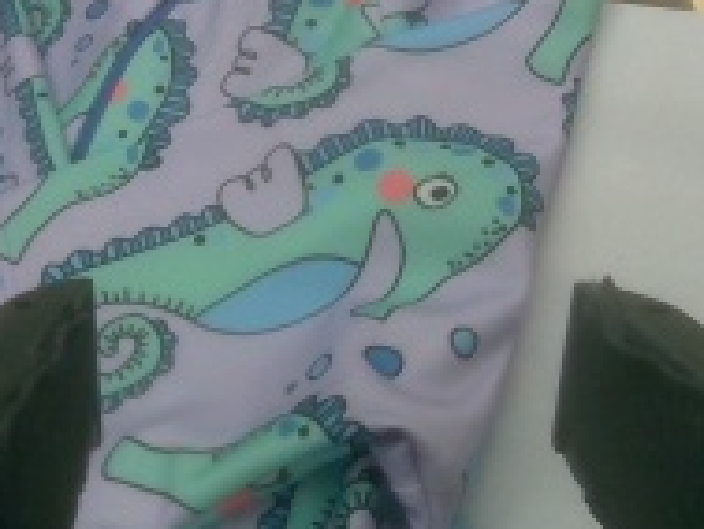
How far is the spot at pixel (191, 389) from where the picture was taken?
7.0 inches

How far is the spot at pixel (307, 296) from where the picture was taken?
7.3 inches

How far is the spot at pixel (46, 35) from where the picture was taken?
9.8 inches

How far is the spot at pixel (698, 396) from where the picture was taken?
3.0 inches

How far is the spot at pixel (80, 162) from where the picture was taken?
8.6 inches

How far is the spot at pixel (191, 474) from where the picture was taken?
5.9 inches

